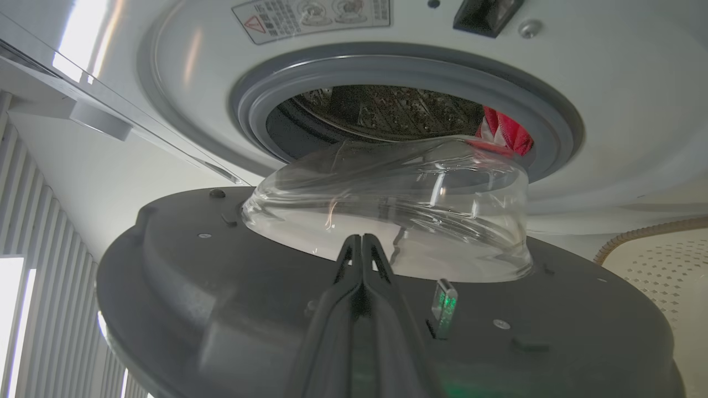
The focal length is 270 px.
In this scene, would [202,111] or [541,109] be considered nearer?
[541,109]

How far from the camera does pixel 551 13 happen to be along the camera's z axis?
3.49 inches

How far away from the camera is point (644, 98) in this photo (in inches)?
4.74

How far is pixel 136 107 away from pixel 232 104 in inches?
3.14

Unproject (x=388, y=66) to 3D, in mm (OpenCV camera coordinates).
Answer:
(17, -65, 134)

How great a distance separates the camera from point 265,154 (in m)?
0.329

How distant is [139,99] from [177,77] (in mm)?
48

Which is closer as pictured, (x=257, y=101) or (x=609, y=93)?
(x=609, y=93)

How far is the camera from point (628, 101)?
12.5 cm

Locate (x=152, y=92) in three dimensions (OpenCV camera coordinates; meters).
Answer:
(-0.138, -0.072, 0.181)

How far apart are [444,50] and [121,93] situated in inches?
8.61

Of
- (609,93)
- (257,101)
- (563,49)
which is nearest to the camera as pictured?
(563,49)

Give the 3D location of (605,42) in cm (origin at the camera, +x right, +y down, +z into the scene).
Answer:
(9.4, -5.7, 9.5)

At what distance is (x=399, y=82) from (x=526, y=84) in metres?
0.061

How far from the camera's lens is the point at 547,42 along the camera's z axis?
0.101 metres

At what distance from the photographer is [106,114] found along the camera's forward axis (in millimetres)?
259

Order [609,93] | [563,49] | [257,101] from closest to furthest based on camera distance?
[563,49] < [609,93] < [257,101]

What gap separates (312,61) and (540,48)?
0.104m

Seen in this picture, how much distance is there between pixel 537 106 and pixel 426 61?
66 millimetres

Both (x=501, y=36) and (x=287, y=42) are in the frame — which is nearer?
(x=501, y=36)

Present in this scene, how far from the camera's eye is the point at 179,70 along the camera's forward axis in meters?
0.162

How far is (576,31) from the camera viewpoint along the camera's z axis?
9.2 cm

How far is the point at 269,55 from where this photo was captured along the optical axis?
14.2 cm
